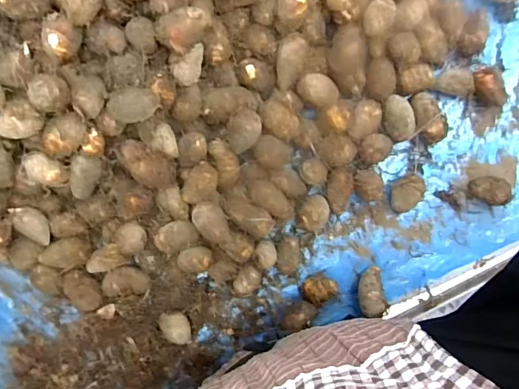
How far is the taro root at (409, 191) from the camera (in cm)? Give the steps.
Edges: (407, 174), (407, 212)
Real size: about 5.1 cm
Apparent size = 212 - 174 = 38 px
Focal length: about 430 px
Distance from the camera = focal length * real size / apparent size = 430 * 5.1 / 38 = 57.7 cm
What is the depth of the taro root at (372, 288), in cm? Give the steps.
Edges: (367, 268), (378, 317)
Real size: about 7.0 cm
Apparent size = sqrt((378 - 367)^2 + (317 - 268)^2) = 50 px
Distance from the camera = focal length * real size / apparent size = 430 * 7.0 / 50 = 60.2 cm
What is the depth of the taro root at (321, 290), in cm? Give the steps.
Edges: (305, 279), (335, 298)
Real size: about 4.9 cm
Apparent size = sqrt((335 - 305)^2 + (298 - 279)^2) = 36 px
Distance from the camera = focal length * real size / apparent size = 430 * 4.9 / 36 = 58.5 cm
